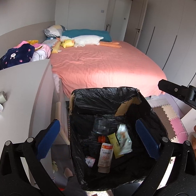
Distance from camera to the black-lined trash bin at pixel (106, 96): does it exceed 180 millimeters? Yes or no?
Yes.
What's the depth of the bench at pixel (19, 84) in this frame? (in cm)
25.1 centimeters.
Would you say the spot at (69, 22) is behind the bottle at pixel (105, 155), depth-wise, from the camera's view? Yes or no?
Yes.
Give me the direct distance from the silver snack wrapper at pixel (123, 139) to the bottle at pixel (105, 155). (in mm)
120 millimeters.
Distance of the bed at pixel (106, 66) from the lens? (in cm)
96.6 centimeters.
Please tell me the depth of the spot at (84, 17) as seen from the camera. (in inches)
77.3 inches.
